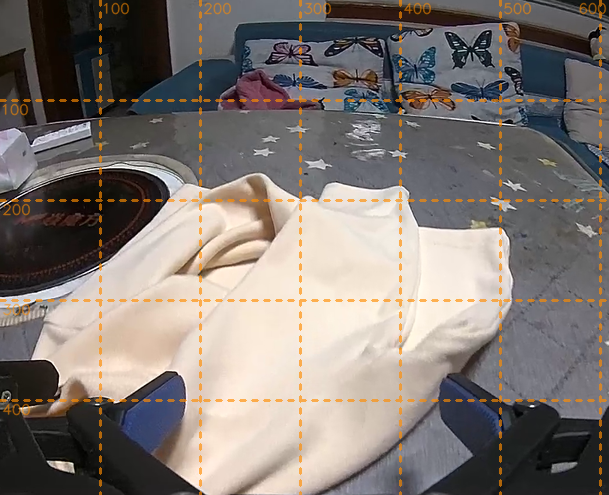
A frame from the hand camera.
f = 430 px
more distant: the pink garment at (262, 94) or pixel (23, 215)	The pink garment at (262, 94)
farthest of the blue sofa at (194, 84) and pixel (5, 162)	The blue sofa at (194, 84)
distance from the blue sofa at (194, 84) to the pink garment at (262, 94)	27 centimeters
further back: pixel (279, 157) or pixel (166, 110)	Pixel (166, 110)
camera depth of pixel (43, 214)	40 centimeters
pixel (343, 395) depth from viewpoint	18 centimeters
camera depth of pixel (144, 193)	42 centimeters
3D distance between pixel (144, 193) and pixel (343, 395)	33 centimeters
